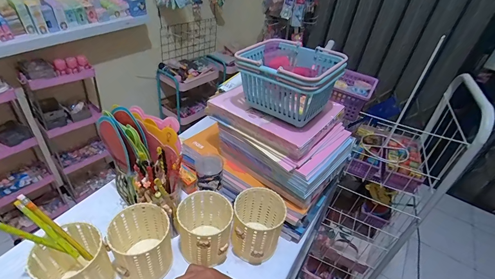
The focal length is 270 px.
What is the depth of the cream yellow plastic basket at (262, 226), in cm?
46.3
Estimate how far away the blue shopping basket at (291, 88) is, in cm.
46.6
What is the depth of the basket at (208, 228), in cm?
44.9
